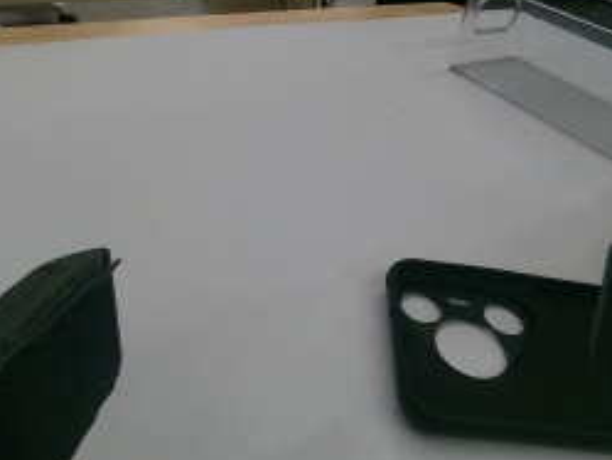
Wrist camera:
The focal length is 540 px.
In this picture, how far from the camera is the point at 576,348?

0.217 metres

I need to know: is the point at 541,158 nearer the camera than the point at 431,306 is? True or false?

false

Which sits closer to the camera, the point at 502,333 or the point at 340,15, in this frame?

the point at 502,333

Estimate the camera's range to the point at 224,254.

0.232 metres

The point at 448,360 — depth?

0.203 metres

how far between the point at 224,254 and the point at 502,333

0.120 metres

